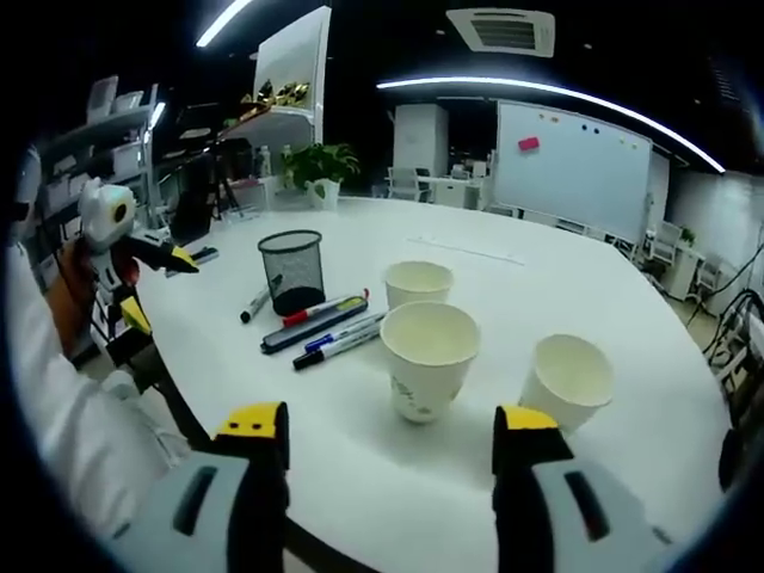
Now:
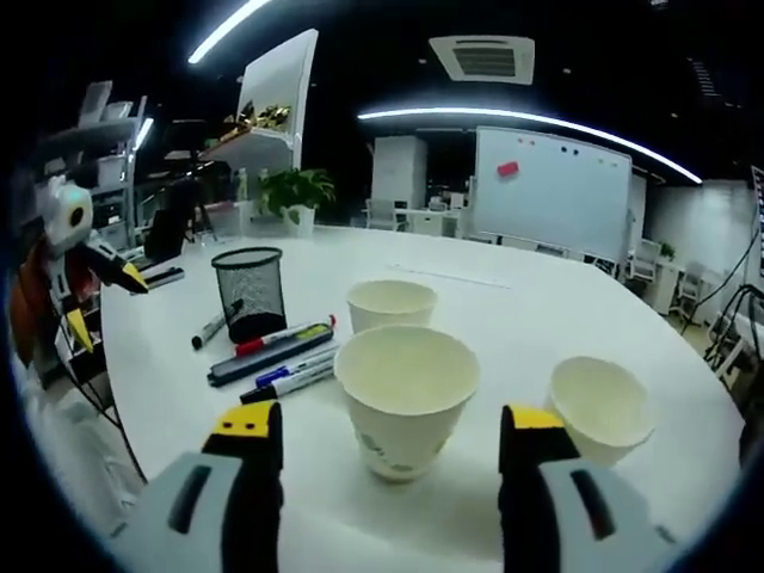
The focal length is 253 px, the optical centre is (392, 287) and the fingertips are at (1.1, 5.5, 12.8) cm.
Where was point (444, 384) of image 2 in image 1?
[458, 348]
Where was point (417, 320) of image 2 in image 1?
[438, 297]
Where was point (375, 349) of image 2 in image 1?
[406, 320]
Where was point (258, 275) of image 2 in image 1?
[301, 257]
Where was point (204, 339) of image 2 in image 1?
[252, 313]
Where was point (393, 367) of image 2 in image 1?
[420, 333]
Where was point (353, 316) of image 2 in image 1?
[389, 294]
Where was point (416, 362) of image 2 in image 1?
[437, 330]
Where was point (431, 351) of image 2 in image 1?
[448, 322]
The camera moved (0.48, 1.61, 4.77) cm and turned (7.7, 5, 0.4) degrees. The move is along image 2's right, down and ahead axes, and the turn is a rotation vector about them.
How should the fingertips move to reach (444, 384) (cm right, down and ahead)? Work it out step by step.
In image 1: (458, 348)
Lens distortion: small
Corrected for the turn = (458, 348) rotated by (-7.7, -5, -0.4) degrees = (438, 383)
Disparity in x = 438 − 444 = -6 px, too small to triangulate
Depth by eye ≈ 14.1 cm
Right of the camera ≈ 3.1 cm
Down from the camera ≈ 5.9 cm
From the fingertips = (right, down, depth) − fingertips = (3.1, 5.9, 14.1) − (1.1, 5.5, 12.8) = (2.0, 0.4, 1.3) cm
Between the fingers? maybe
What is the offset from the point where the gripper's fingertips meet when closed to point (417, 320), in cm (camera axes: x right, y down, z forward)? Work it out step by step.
In image 1: (438, 297)
Lens distortion: small
Corrected for the turn = (438, 297) rotated by (-7.7, -5, -0.4) degrees = (416, 331)
Disparity in y = 331 − 320 = 11 px
Pixels from centre = 331 − 287 = 44 px
Depth = (focal length × move down − pixels from centre × move ahead) / disparity = (253 × 1.61 − 44 × 4.77) / 11 = (407.33 − 209.88) / 11 = 197.45 / 11 = 17.9 cm
Right of the camera = (x − centre x) × depth / focal length = (417 − 392) × 17.9 / 253 = 1.8 cm
Down from the camera = (y − centre y) × depth / focal length = (320 − 287) × 17.9 / 253 = 2.3 cm
From the fingertips = (right, down, depth) − fingertips = (1.8, 2.3, 17.9) − (1.1, 5.5, 12.8) = (0.7, -3.2, 5.1) cm
Between the fingers? no
